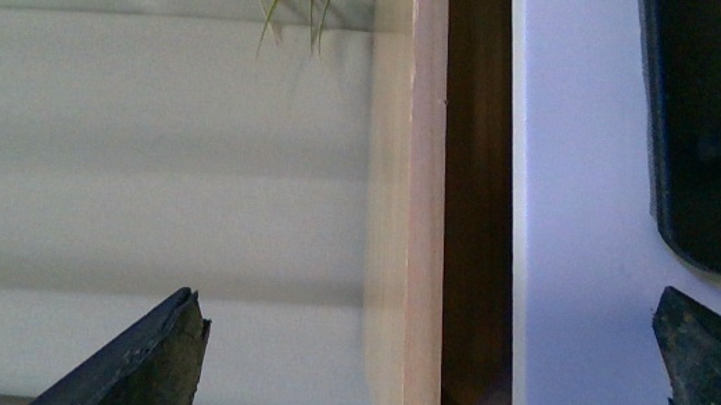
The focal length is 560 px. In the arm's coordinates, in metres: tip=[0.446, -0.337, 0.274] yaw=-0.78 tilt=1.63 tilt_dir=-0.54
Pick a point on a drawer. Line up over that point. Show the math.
Drawer: pixel (577, 217)
Going straight down, the gripper lands at: (553, 305)
Offset right in the image ≈ 0.012 m
Offset up in the image ≈ -0.011 m, after correcting for the viewing angle (in raw pixels, the point is above the landing spot)
Image right, in the arm's axes = (cos(yaw), sin(yaw)) = (cos(-0.78), sin(-0.78)) = (0.711, -0.703)
Image up, in the arm's axes = (-sin(yaw), cos(yaw)) = (0.703, 0.711)
Move = offset right × image right + offset up × image up = 0.012 × (0.711, -0.703) + (-0.011) × (0.703, 0.711) = (0.001, -0.016) m
Goal = tip + move = (0.446, -0.337) + (0.001, -0.016) = (0.447, -0.353) m
Length of the move = √(0.001² + (-0.016)²) = 0.016 m
Lined up already (within 0.02 m)? 0.016 < 0.02, so yes
